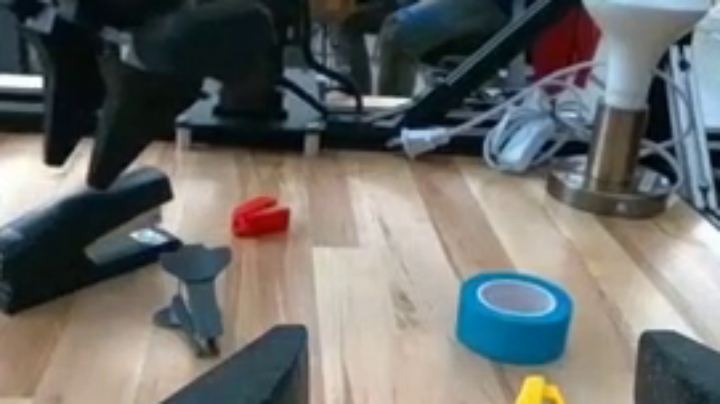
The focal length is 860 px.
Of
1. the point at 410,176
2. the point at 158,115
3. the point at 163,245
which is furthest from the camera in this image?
the point at 410,176

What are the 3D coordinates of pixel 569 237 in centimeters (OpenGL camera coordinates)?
(14.8, -2.6, -59.9)

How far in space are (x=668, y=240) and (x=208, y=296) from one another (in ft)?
1.12

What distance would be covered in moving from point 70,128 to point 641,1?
0.43m

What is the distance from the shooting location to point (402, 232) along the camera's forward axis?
58.8 centimetres

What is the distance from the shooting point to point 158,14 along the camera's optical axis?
1.457 feet

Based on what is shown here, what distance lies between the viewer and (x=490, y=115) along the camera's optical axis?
0.72 meters

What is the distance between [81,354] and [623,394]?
0.885 feet

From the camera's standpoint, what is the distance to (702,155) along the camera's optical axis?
72.2cm

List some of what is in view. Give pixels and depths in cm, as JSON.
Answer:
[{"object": "stapler", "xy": [75, 240], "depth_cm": 47.8}]

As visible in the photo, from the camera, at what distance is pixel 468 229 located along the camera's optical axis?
0.60 metres

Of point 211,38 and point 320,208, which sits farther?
point 320,208

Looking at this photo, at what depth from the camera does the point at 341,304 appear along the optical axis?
491 millimetres

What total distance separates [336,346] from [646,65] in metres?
0.37

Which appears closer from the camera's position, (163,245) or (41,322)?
(41,322)

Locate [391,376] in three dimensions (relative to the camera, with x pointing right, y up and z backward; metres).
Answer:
(0.016, -0.087, -0.427)

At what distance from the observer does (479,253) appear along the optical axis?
0.56m

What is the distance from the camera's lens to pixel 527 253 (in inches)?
22.45
